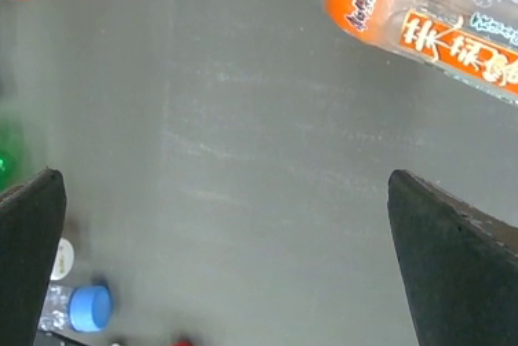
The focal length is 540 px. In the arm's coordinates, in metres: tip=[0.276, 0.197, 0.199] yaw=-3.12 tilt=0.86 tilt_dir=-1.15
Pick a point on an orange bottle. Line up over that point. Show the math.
Orange bottle: pixel (488, 42)
Going straight down, the gripper lands at: (361, 113)
Offset right in the image ≈ 0.066 m
Offset up in the image ≈ 0.041 m
Image right, in the arm's axes = (cos(yaw), sin(yaw)) = (cos(-3.12), sin(-3.12)) = (-1.000, -0.022)
Image up, in the arm's axes = (-sin(yaw), cos(yaw)) = (0.022, -1.000)
Move = offset right × image right + offset up × image up = 0.066 × (-1.000, -0.022) + 0.041 × (0.022, -1.000) = (-0.065, -0.042) m
Goal = tip + move = (0.276, 0.197) + (-0.065, -0.042) = (0.211, 0.155) m
Distance to move = √((-0.065)² + (-0.042)²) = 0.077 m
Lined up to begin with (within 0.02 m)? 0.077 ≥ 0.02, so no
